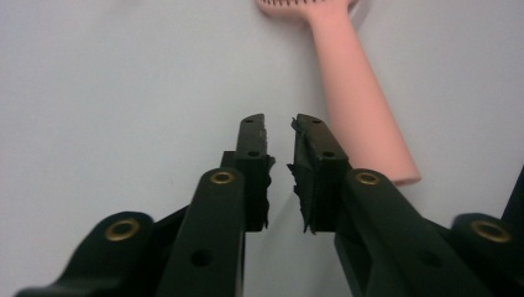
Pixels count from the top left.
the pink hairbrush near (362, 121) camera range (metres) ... 0.120
